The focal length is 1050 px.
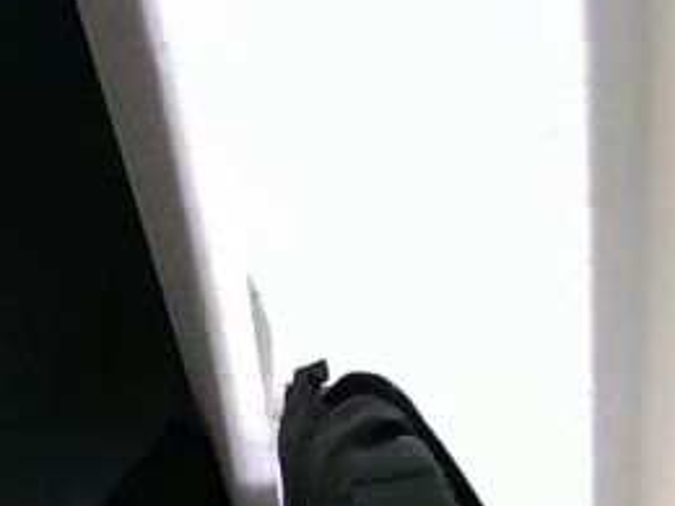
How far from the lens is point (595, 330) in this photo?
0.467 feet

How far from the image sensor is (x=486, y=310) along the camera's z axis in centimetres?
13.4

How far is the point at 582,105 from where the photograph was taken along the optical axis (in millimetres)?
127

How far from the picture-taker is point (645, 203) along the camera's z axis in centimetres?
13.6
